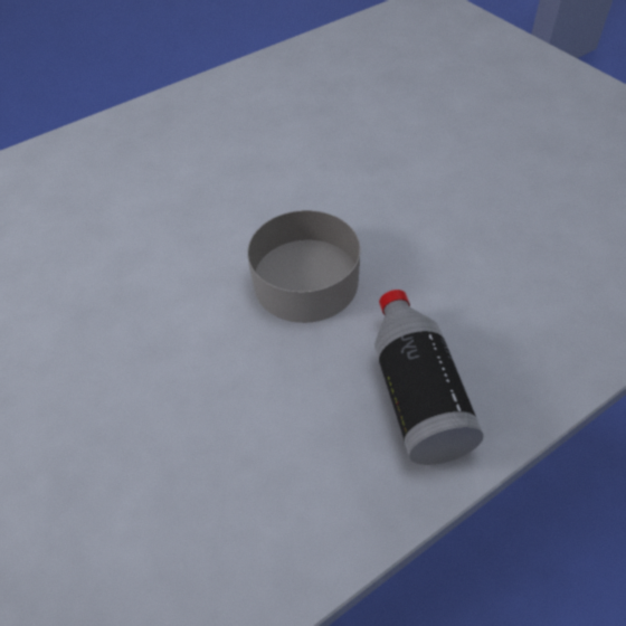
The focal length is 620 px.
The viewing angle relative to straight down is 38 deg.
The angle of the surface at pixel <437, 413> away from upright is 79 deg.
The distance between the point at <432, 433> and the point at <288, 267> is 0.282 m.
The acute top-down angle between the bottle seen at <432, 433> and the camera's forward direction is 8 deg.
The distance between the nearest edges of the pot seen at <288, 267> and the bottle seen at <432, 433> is 0.038 m.
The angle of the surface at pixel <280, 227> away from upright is 1 deg.
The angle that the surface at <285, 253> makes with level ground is 0 deg.
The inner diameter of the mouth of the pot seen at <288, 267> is 0.121 m.
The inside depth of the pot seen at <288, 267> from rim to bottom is 0.046 m.
